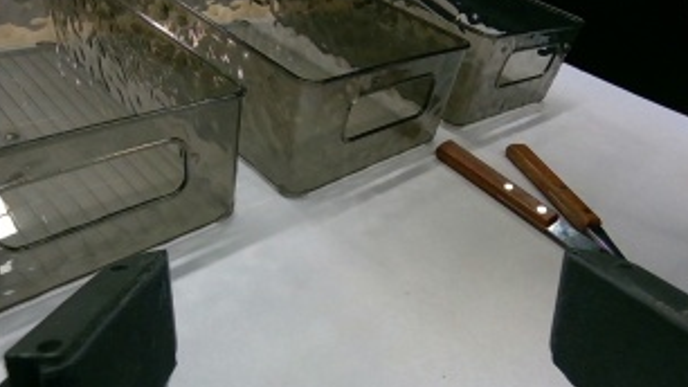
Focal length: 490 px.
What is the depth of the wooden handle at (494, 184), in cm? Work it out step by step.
Real size ≈ 9.5 cm
Endpoints: (441, 147), (552, 224)
Size in pixels = √((552 - 441)² + (224 - 147)²) = 135 px
Distance from the camera = focal length · real size / size in pixels = 490 · 9.5 / 135 = 34.5 cm
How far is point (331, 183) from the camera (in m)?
0.32
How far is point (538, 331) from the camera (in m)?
0.25
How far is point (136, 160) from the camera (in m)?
0.21
